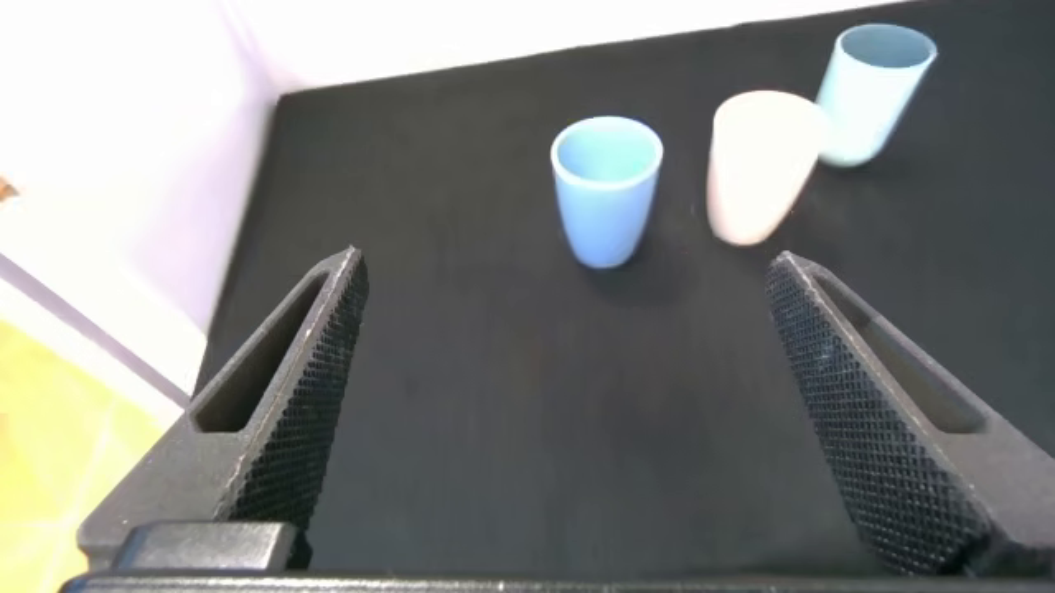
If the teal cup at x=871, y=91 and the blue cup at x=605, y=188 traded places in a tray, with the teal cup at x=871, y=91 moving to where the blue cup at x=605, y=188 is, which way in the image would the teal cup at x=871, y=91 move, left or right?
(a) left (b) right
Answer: a
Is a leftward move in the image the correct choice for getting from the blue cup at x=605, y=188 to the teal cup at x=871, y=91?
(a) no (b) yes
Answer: a
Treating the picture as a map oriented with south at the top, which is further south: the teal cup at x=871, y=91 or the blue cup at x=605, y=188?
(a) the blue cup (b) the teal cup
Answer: b
